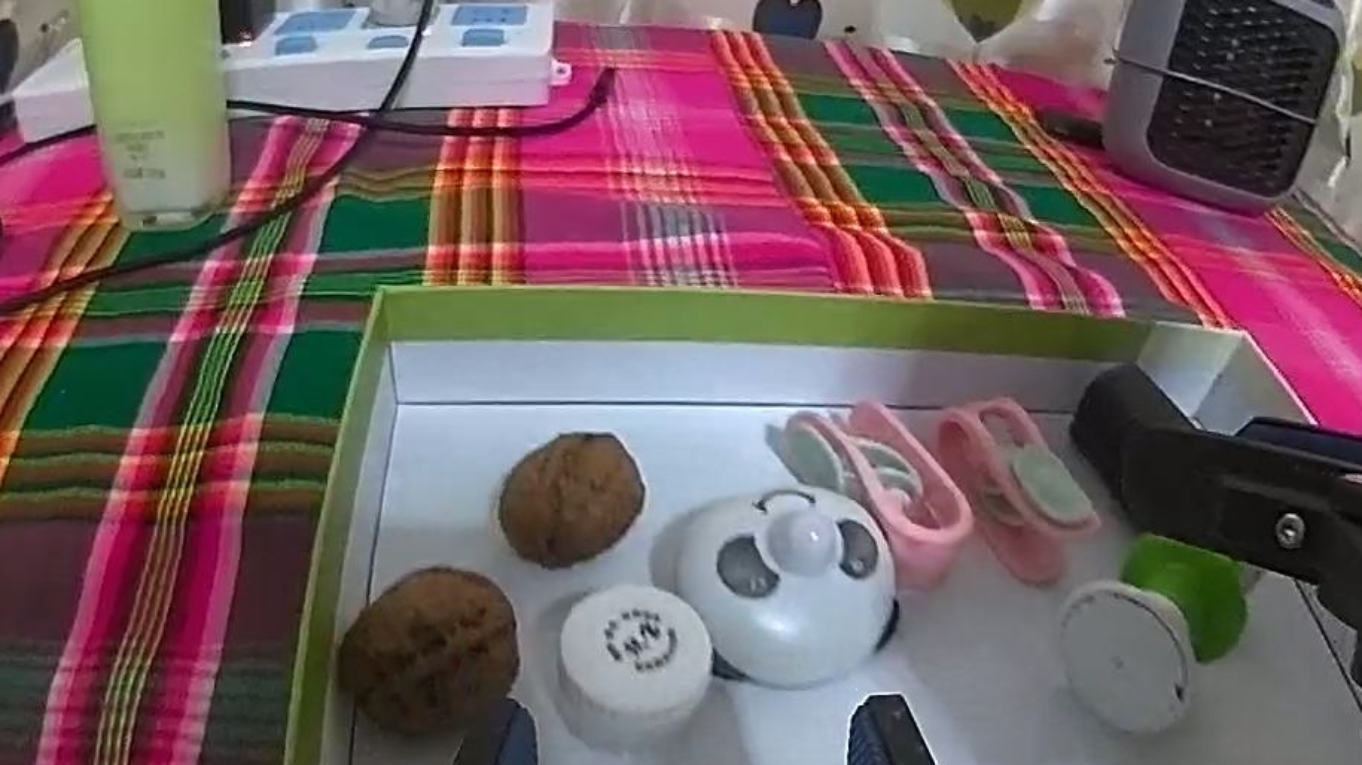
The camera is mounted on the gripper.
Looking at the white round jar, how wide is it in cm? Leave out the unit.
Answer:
2.6
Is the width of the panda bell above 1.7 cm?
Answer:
yes
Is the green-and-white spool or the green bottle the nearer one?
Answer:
green-and-white spool
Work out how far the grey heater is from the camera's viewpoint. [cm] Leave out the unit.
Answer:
34.1
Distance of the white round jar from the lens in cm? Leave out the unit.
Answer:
15.4
